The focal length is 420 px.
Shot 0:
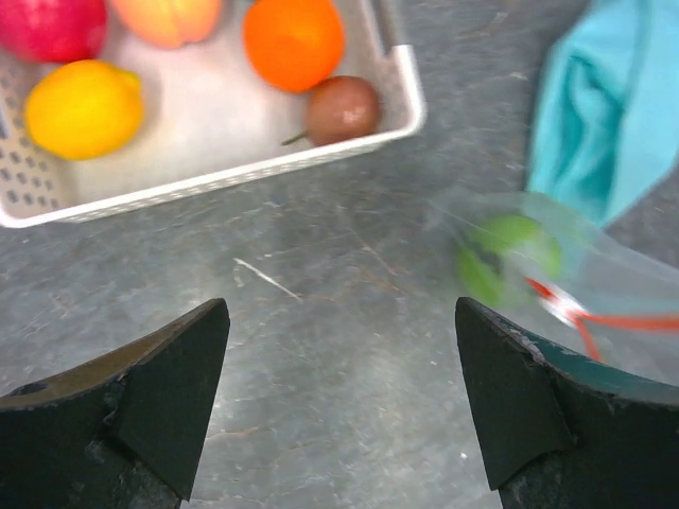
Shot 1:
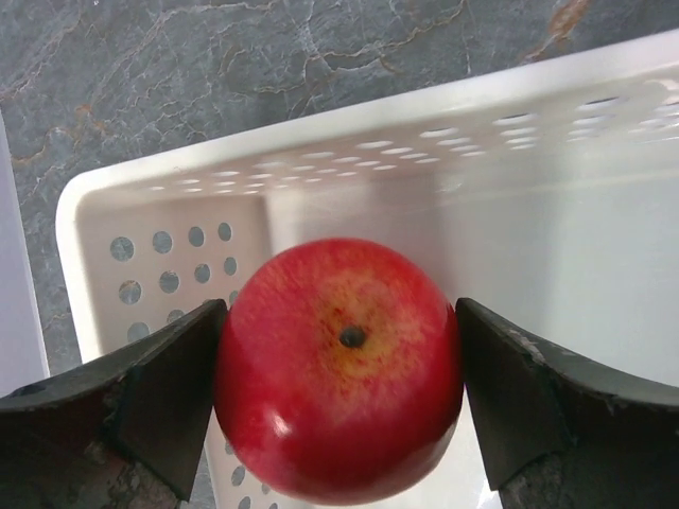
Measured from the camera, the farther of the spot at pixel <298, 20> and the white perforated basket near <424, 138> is the spot at pixel <298, 20>.
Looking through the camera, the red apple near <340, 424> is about 9.6 cm away.
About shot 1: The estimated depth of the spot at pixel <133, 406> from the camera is 8.2 cm.
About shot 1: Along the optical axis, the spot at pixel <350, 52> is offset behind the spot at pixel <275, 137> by 7.4 cm.
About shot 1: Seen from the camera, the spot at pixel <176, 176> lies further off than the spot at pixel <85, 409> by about 4.1 cm.
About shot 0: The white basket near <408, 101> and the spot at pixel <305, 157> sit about 8.8 cm from each other.
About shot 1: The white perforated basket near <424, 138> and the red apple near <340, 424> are 6.8 cm apart.
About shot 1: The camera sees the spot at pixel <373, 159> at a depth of 11.9 cm.
